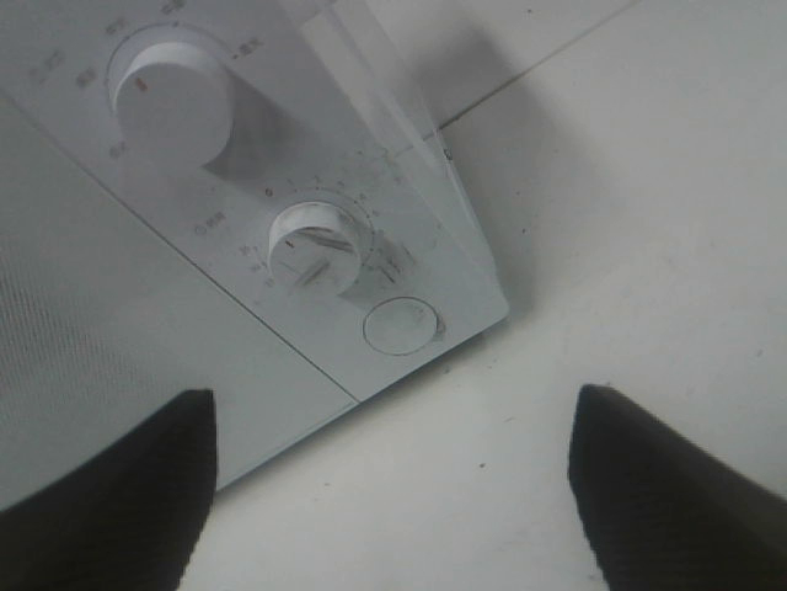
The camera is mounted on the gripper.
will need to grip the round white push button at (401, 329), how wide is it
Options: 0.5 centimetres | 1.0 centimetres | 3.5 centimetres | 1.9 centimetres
3.5 centimetres
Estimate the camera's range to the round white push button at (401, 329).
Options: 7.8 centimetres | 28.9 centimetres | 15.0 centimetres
28.9 centimetres
